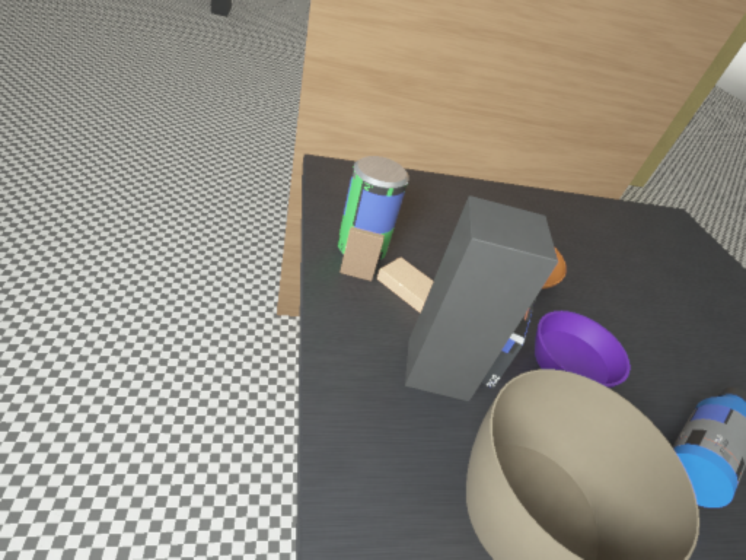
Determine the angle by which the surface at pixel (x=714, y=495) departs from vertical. 0°
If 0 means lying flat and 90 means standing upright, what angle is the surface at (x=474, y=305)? 90°
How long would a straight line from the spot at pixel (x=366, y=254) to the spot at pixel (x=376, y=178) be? 89 millimetres
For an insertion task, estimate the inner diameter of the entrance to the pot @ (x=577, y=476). 150 millimetres
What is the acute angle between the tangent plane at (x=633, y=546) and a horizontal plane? 77°
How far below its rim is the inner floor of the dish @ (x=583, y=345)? 25 millimetres
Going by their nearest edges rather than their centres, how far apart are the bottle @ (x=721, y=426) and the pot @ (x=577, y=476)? 79 millimetres
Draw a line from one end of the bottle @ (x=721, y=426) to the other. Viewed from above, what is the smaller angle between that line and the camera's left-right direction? 42°
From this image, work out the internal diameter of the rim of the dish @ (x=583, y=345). 101 millimetres
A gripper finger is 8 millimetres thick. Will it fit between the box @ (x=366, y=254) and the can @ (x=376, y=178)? yes
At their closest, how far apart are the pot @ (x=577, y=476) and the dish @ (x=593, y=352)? 76 millimetres
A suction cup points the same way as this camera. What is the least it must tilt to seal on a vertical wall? 41°
